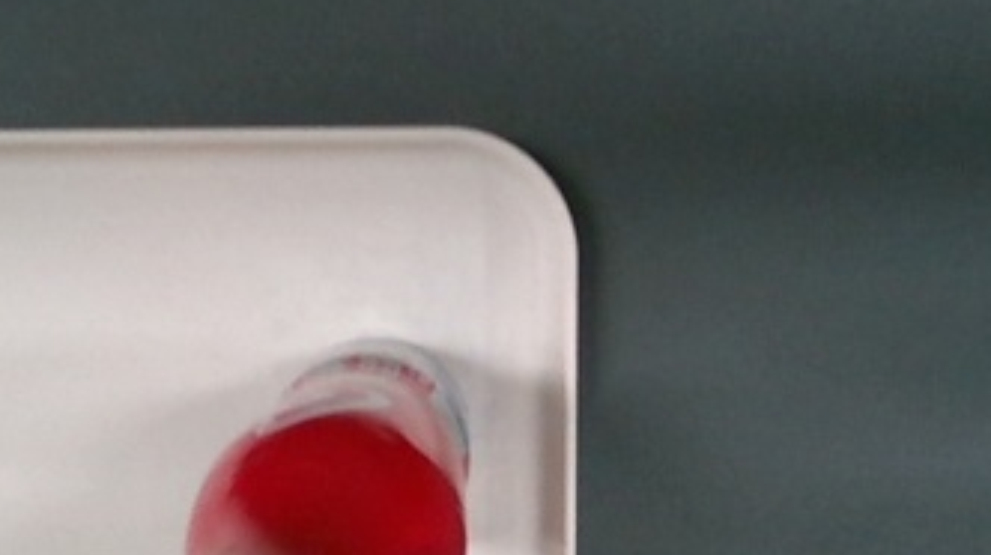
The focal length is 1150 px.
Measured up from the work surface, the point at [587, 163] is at 0.000 m.
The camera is 0.311 m above the work surface.
